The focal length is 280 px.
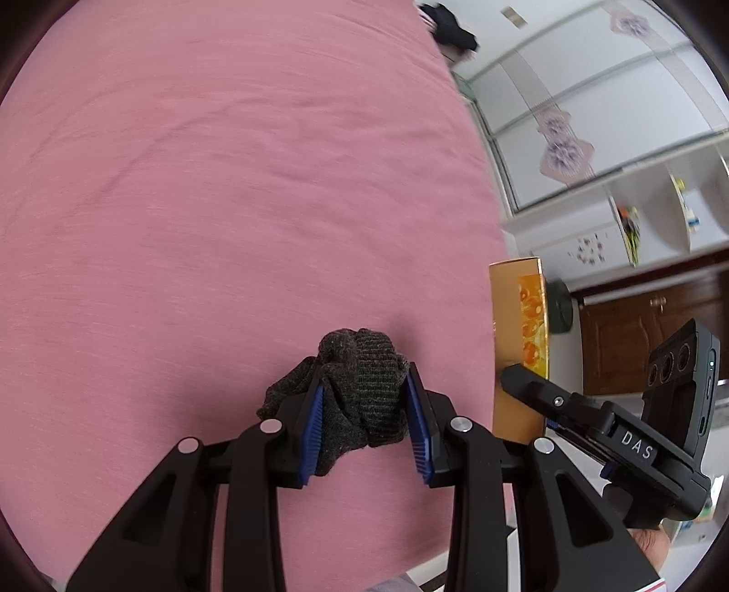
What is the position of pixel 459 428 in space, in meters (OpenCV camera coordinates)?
(0.027, 0.036, 0.072)

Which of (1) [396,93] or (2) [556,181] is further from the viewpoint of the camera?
(2) [556,181]

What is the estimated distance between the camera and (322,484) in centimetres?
22.9

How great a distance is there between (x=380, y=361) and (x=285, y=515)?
0.222 m

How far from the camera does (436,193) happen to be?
0.396 meters

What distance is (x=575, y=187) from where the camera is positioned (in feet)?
3.533

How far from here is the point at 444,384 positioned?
1.085ft

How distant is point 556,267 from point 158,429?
1.922m

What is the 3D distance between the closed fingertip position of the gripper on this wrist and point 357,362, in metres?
0.035

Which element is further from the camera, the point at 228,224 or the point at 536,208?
the point at 536,208

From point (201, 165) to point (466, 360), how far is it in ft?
1.305

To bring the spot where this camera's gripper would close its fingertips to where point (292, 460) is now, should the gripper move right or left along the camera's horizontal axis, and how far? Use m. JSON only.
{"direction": "left", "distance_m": 0.019}

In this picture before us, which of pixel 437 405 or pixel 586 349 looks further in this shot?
pixel 586 349

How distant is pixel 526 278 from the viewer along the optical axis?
0.485 ft

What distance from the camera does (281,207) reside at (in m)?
0.263

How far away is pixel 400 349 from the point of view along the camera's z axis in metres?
0.304

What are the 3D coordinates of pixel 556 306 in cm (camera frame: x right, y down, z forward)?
(108.9, 0.8, 133.0)

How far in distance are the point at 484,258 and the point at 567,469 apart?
1.403 ft

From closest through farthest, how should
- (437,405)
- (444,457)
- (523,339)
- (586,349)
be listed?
(444,457)
(437,405)
(523,339)
(586,349)

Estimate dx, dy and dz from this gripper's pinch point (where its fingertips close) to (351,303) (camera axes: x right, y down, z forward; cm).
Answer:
(-1.4, -3.6, 15.4)

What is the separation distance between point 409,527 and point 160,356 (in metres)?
0.332

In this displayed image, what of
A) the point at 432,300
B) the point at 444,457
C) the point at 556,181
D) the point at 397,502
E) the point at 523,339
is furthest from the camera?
the point at 556,181

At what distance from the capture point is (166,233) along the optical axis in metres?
0.200

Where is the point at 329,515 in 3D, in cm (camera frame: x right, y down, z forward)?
(-3.6, 21.2, 22.3)

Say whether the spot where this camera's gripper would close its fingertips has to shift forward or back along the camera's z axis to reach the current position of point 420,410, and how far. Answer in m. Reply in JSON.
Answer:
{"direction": "back", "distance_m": 0.048}

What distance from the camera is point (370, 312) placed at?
29.4cm

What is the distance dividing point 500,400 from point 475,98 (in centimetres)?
225.6
